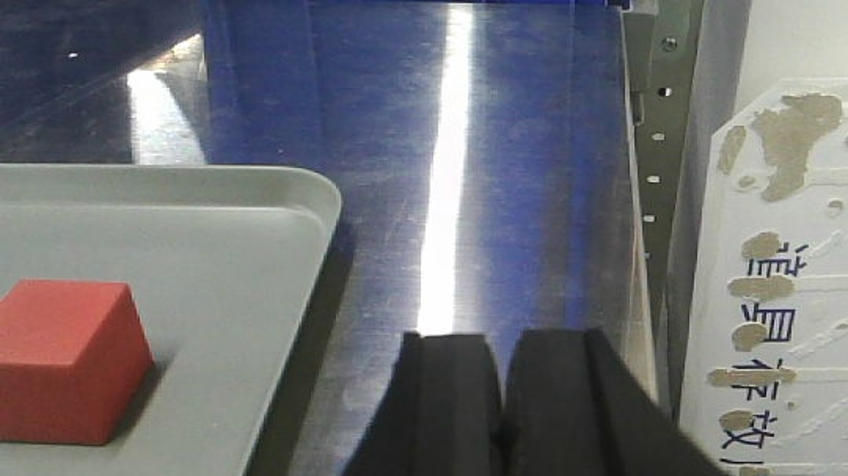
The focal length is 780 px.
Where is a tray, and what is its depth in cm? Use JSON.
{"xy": [189, 231], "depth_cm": 33.1}
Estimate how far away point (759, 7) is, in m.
0.79
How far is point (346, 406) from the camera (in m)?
0.26
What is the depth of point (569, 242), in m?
0.33
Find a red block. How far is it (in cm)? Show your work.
Pixel: (63, 360)
Edge pixels: (76, 281), (76, 443)
Apparent span = 443 − 281 = 162 px
Physical span ≈ 4.9 cm
Distance = focal length × physical span ÷ apparent span = 780 × 4.9 ÷ 162 = 23.6 cm
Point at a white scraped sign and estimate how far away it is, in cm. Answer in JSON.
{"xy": [833, 296], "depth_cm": 92.5}
